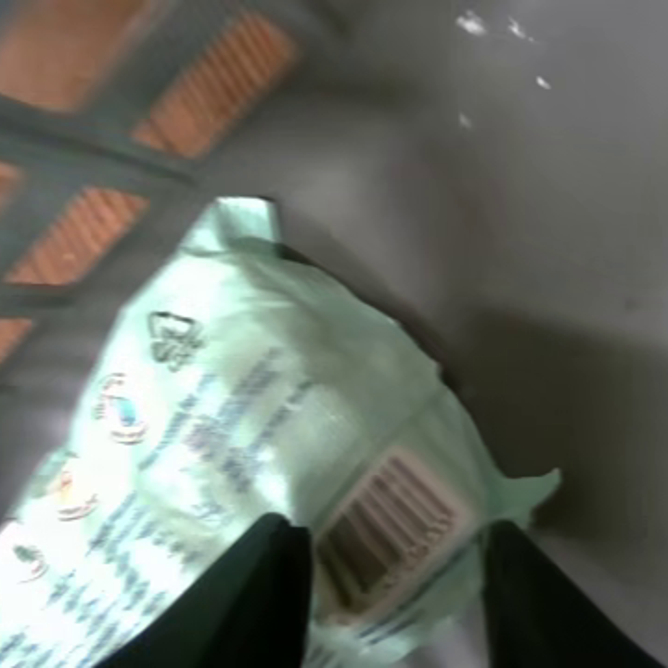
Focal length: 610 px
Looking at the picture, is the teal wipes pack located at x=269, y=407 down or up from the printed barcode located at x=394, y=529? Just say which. up
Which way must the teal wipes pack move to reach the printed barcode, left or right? right
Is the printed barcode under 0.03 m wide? yes
